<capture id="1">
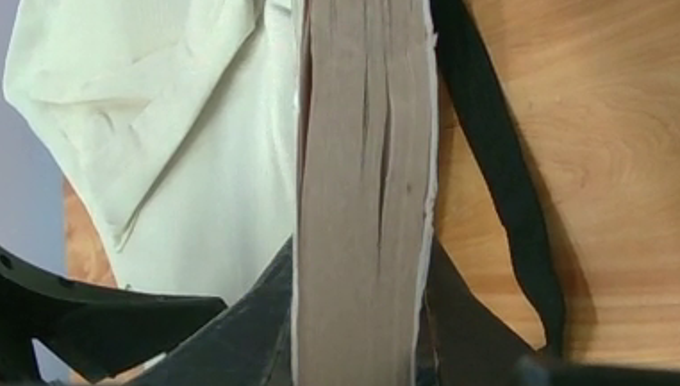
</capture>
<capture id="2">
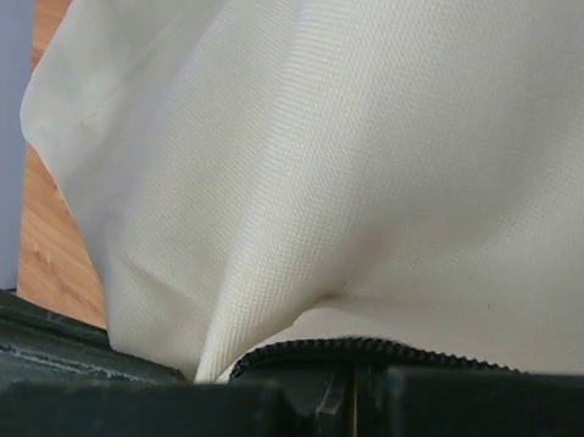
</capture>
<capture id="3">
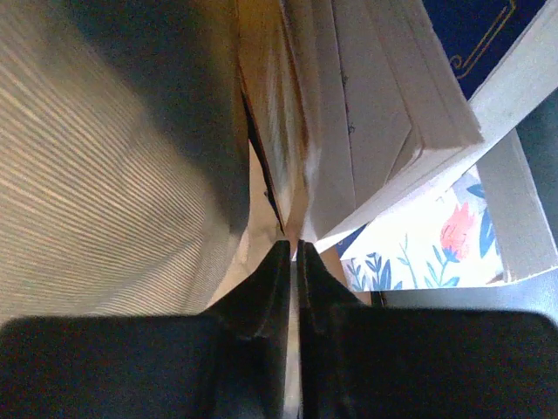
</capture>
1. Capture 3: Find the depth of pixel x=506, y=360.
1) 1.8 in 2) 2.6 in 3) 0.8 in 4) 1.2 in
4
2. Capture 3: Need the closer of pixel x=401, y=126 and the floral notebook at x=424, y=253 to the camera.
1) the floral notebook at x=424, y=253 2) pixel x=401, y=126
2
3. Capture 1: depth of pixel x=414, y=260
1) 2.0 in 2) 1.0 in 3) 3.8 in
3
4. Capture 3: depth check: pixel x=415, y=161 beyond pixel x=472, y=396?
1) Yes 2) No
1
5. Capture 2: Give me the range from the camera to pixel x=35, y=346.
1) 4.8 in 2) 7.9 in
1
